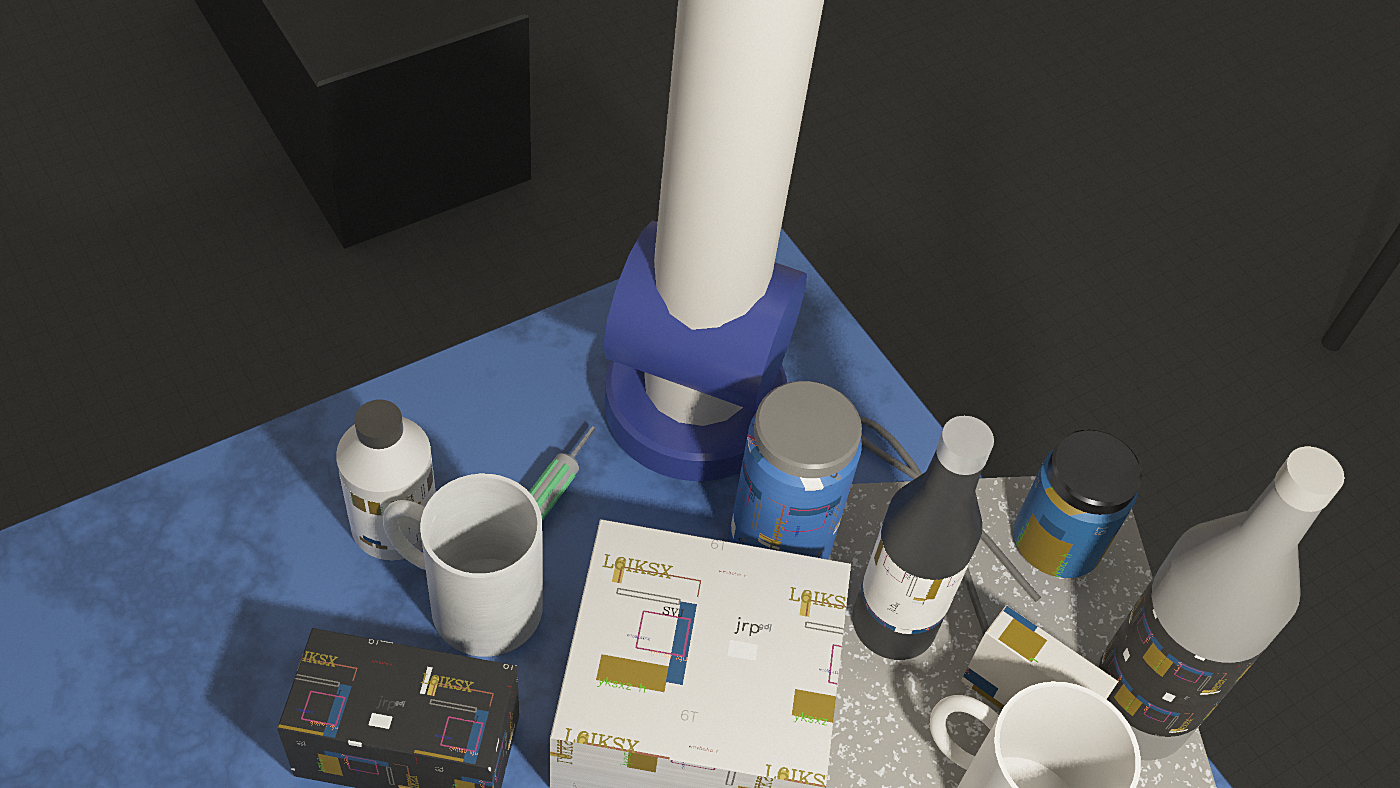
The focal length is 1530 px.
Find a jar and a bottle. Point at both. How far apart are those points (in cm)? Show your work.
Jar: pixel (797, 470), depth ~ 96.0 cm
Bottle: pixel (924, 546), depth ~ 93.5 cm
Offset across the image ~ 8.8 cm
Depth offset = 96.0 - 93.5 = 2.5 cm
Distance = sqrt(offset across the image**2 + depth offset**2) = sqrt(8.8**2 + 2.5**2) = 9.1 cm
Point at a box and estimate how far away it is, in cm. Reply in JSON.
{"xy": [398, 715], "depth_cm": 92.0}
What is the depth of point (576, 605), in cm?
105.8
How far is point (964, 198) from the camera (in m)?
2.320
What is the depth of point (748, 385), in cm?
102.9
